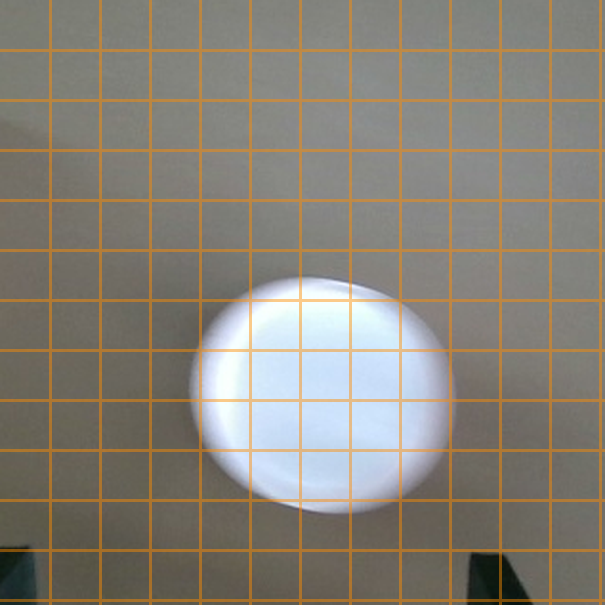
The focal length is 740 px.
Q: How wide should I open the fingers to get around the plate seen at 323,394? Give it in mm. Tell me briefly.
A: Somewhere near 213 mm.
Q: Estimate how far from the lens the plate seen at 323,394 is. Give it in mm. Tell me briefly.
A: 594 mm, roughly.
